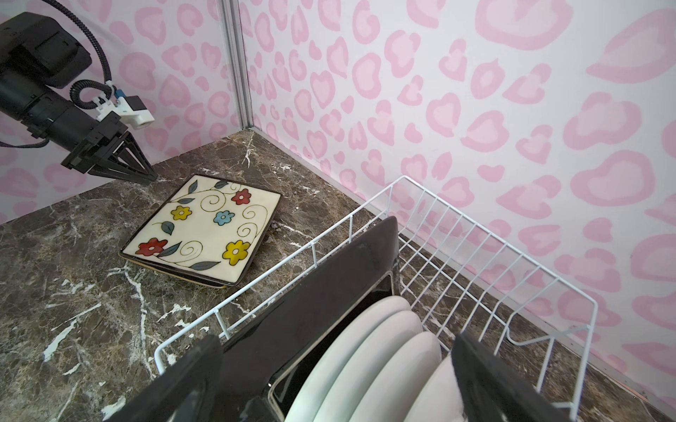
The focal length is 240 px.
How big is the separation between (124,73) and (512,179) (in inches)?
30.86

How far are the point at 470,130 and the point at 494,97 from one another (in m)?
0.053

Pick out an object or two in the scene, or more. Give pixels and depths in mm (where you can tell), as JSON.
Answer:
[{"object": "white wire dish rack", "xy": [476, 234]}, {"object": "dark-backed square plate", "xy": [329, 293], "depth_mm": 191}]

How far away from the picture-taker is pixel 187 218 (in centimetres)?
44.8

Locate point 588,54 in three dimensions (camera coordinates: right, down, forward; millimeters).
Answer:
(292, -170, 272)

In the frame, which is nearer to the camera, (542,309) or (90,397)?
(90,397)

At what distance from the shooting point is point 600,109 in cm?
28.5

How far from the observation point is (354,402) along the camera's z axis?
0.174 metres

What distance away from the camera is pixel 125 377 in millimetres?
309

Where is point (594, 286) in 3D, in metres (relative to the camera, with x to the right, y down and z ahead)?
(0.409, 0.109, 0.371)

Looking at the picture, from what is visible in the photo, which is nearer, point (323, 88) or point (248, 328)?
point (248, 328)

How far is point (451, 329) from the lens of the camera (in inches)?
15.78

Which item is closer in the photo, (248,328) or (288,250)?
(248,328)

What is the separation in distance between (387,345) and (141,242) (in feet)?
1.416

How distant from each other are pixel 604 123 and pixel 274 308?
42.4cm

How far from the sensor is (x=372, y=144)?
515 millimetres

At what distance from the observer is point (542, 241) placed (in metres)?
0.389

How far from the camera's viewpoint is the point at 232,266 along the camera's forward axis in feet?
1.292
